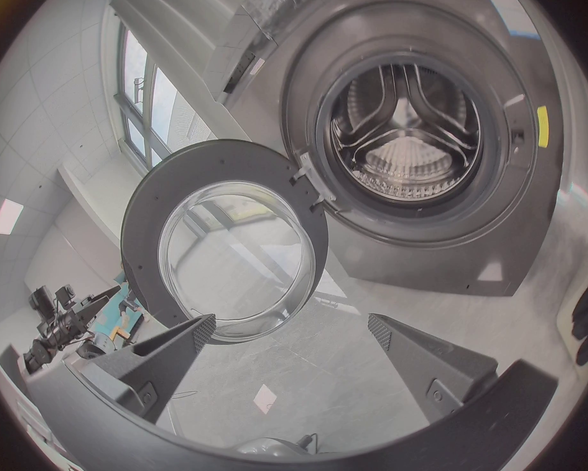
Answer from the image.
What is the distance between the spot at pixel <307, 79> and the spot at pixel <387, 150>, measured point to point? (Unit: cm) ~40.1 cm
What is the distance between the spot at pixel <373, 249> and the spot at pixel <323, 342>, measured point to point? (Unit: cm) ~38.6 cm
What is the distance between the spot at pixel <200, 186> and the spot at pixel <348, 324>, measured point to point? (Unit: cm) ~61.4 cm
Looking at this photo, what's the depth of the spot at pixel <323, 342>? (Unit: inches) ~21.4 in
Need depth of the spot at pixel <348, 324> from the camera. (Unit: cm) ~54.2 cm
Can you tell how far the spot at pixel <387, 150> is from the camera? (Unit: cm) ~47.4 cm
